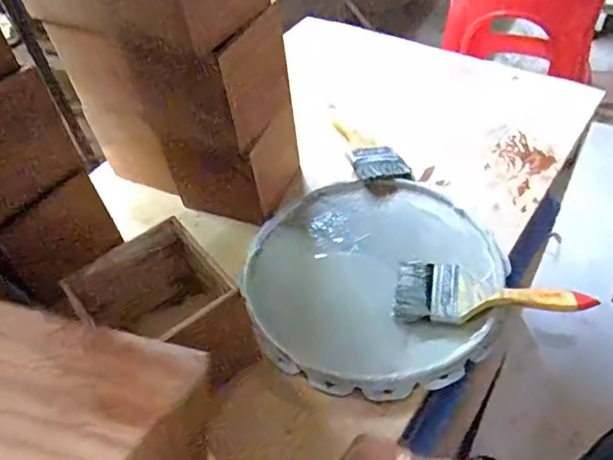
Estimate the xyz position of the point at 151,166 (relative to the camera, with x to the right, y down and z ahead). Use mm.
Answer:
(-211, -86, 725)

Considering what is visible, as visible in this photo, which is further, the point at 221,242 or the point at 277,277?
the point at 221,242

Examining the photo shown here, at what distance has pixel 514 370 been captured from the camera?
820 millimetres

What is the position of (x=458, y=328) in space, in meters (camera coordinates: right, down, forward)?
(0.159, 0.102, 0.558)

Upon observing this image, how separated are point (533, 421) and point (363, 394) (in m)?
0.401

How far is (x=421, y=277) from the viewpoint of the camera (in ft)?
1.939

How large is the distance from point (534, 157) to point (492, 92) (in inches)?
6.32

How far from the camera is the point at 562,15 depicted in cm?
110.4

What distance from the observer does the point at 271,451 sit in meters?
0.511

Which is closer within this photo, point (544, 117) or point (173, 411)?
point (173, 411)

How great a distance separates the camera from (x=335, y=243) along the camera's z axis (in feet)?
2.158

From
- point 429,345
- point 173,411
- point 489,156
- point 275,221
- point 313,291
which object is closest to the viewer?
point 173,411

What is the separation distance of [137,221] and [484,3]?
84.0 centimetres

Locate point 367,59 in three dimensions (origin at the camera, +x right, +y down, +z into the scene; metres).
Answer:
(0.107, -0.301, 0.942)

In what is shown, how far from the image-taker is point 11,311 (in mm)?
257

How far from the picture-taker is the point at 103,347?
0.235m

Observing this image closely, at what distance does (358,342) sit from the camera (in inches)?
22.13

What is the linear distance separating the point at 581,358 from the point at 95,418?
34.18 inches

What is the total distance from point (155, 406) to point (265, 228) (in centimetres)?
47.9

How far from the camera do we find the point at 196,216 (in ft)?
2.359

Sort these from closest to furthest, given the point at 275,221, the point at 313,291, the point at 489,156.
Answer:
the point at 313,291
the point at 275,221
the point at 489,156

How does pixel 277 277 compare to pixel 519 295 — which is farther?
pixel 277 277

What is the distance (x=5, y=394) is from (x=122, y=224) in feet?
1.755
